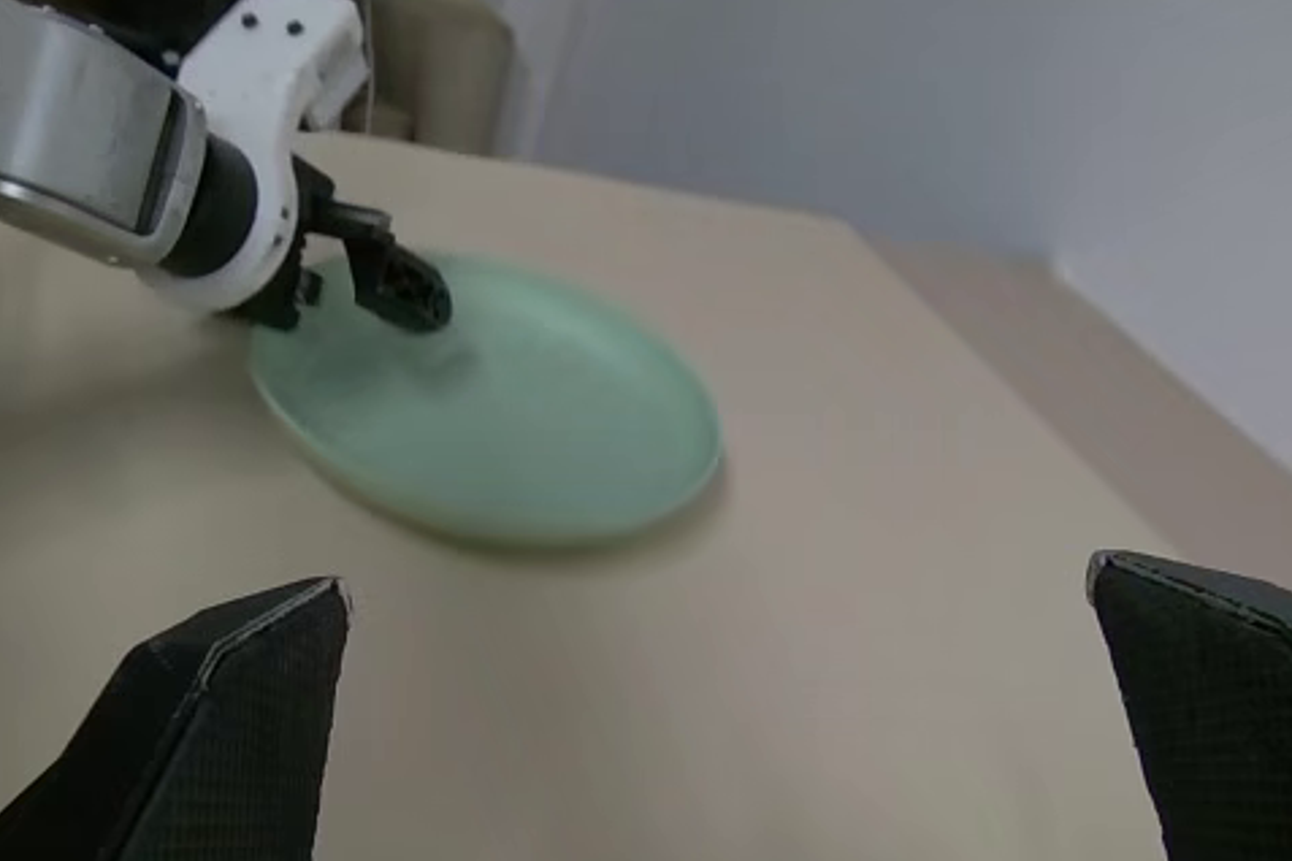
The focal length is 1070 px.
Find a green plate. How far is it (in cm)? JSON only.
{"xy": [537, 423], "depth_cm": 45.0}
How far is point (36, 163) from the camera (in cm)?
28.6
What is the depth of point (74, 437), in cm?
36.0
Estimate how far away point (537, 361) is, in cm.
48.9
